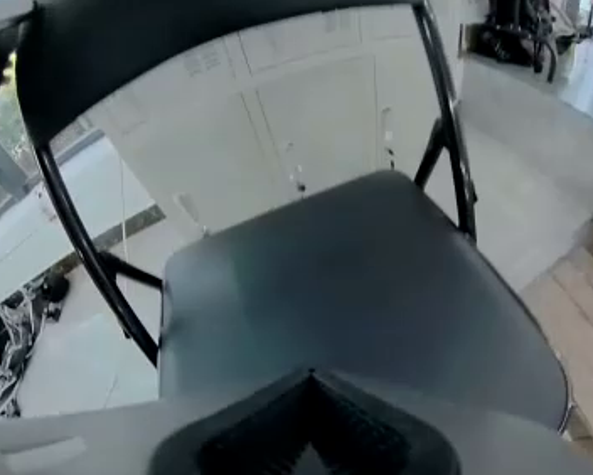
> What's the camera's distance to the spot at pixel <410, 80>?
573 mm
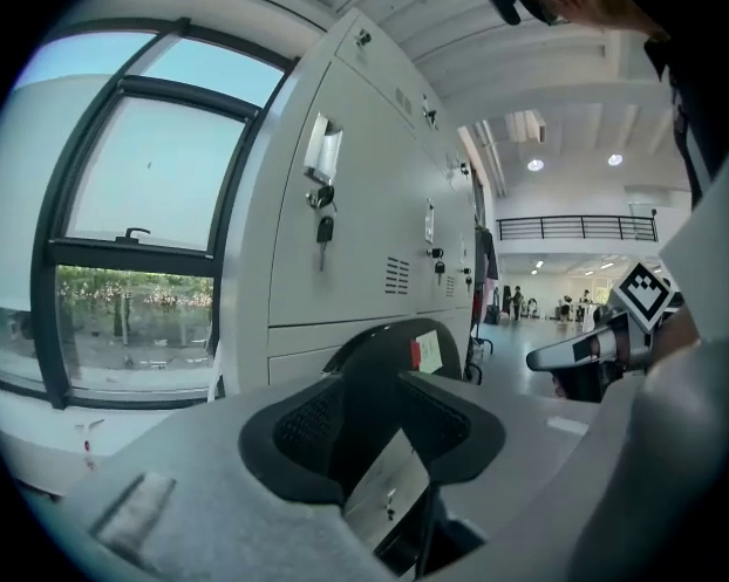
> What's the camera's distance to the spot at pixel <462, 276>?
597 mm
